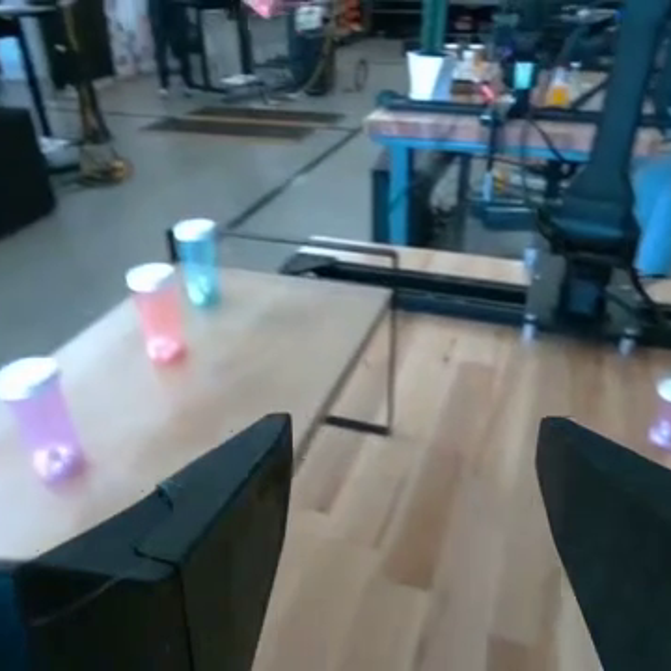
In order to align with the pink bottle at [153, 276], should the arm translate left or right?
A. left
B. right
A.
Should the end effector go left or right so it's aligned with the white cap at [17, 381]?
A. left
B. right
A.
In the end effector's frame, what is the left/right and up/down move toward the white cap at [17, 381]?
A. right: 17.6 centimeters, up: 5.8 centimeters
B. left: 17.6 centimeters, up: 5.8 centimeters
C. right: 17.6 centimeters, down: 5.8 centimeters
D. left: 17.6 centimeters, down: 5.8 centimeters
D.
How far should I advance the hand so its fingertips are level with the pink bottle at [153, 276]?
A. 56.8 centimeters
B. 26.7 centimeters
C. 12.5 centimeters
B.
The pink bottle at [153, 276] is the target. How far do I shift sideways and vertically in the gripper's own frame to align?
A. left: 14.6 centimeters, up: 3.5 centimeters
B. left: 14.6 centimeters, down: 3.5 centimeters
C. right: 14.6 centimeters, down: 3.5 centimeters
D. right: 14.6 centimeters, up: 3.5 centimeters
B.
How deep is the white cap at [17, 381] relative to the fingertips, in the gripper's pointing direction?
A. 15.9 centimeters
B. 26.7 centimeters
A.
